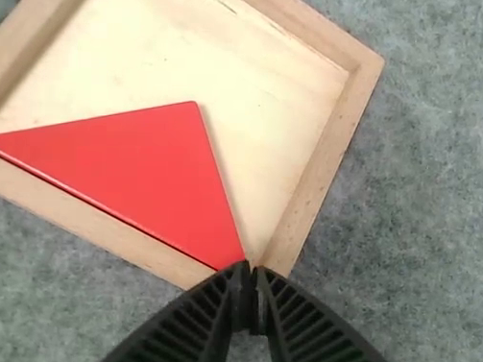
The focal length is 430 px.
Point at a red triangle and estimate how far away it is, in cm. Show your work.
Location: (132, 168)
Edges: (104, 211), (159, 106)
Size in pixels = sqrt((159 - 104)^2 + (211 - 106)^2) = 119 px
Physical size ≈ 4.1 cm
Depth = focal length * physical size / size in pixels = 430 * 4.1 / 119 = 14.8 cm
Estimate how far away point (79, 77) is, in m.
0.152
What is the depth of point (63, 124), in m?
0.140
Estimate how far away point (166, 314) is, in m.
0.102
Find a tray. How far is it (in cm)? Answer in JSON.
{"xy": [328, 168], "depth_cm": 17.1}
